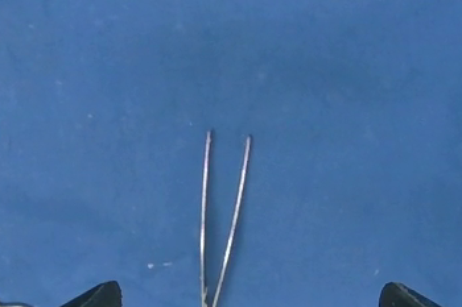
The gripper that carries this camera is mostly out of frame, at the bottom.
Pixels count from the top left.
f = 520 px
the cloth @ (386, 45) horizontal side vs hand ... right
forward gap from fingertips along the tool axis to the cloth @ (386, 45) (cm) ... 14
